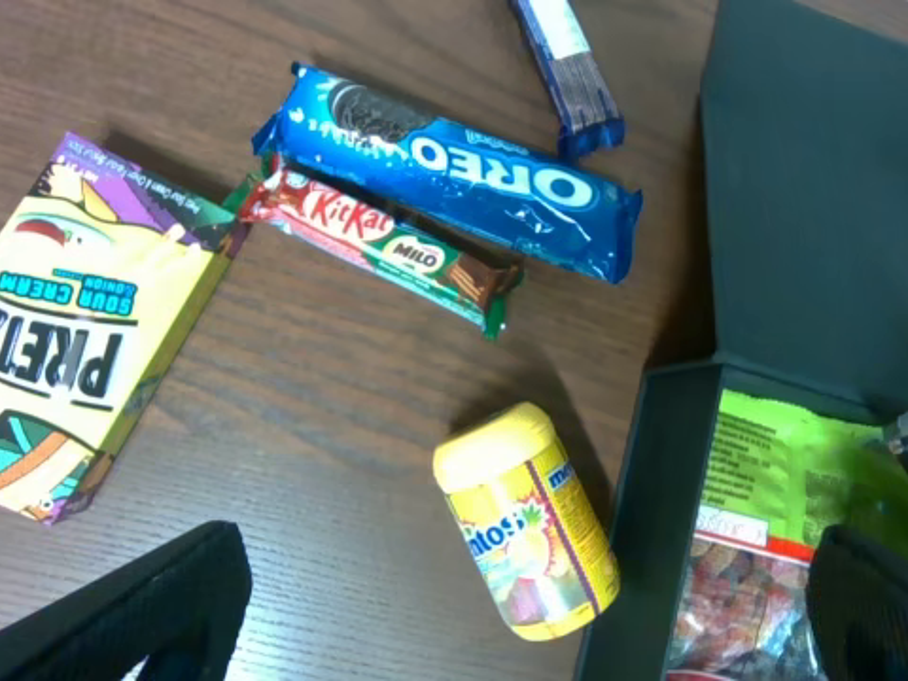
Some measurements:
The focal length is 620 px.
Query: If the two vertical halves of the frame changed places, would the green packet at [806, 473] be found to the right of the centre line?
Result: no
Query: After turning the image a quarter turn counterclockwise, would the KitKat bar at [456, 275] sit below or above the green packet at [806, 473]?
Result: below
